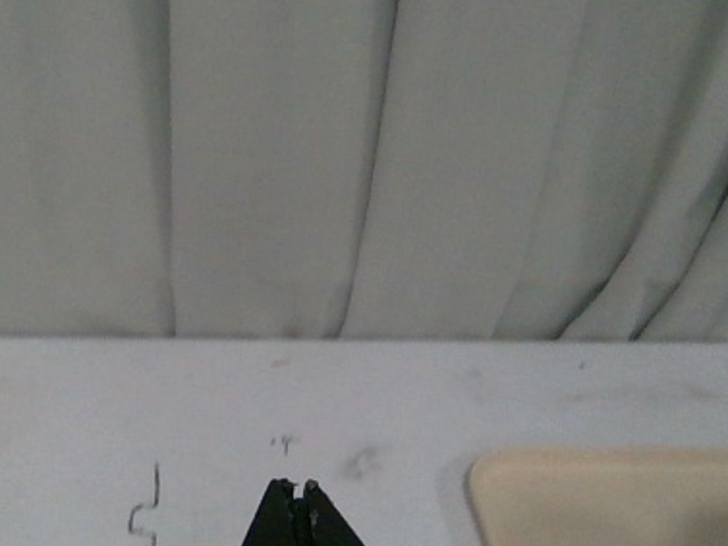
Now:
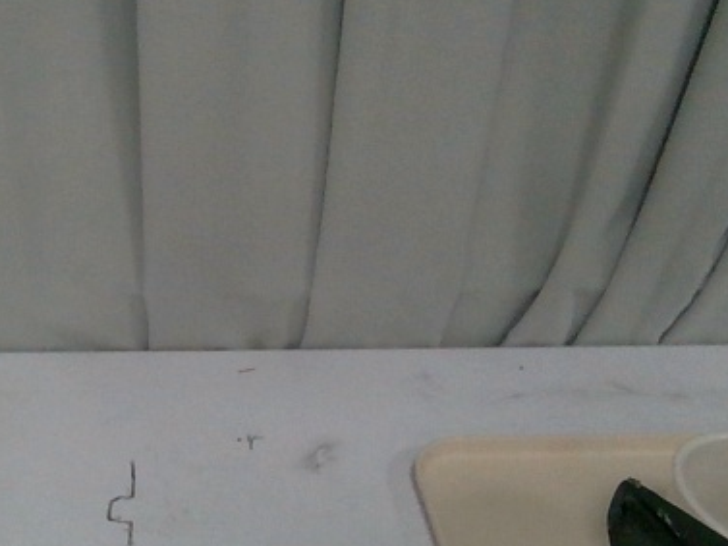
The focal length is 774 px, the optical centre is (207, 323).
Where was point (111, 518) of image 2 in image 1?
[132, 529]
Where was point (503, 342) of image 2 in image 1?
[562, 335]
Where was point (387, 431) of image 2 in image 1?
[435, 435]
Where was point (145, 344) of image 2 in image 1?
[172, 330]
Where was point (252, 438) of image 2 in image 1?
[286, 441]
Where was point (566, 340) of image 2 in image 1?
[633, 334]
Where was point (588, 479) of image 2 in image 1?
[661, 496]
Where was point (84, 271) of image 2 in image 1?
[105, 252]
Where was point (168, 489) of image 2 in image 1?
[196, 497]
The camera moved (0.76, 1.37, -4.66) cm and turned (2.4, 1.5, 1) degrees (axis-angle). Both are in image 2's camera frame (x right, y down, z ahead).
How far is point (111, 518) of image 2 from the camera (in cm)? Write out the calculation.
Match in image 1: (132, 529)
Lens distortion: small
Corrected for the turn = (132, 529) rotated by (-2.4, -1.5, -1) degrees = (114, 566)
Disparity in y = 566 - 518 = 48 px
Pixels from centre = 566 - 323 = 243 px
Depth = (focal length · move down - pixels from centre · move ahead) / disparity = (774 · 1.37 - 243 · (-4.66)) / 48 = (1060.38 - (-1132.38)) / 48 = 2192.76 / 48 = 45.7 cm
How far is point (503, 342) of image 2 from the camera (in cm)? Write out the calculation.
Match in image 1: (562, 335)
Lens distortion: small
Corrected for the turn = (562, 335) rotated by (-2.4, -1.5, -1) degrees = (539, 361)
Disparity in x = 539 - 503 = 36 px
Pixels from centre = 539 - 207 = 332 px
Depth = (focal length · move right - pixels from centre · move ahead) / disparity = (774 · 0.76 - 332 · (-4.66)) / 36 = (588.24 - (-1547.12)) / 36 = 2135.36 / 36 = 59.3 cm
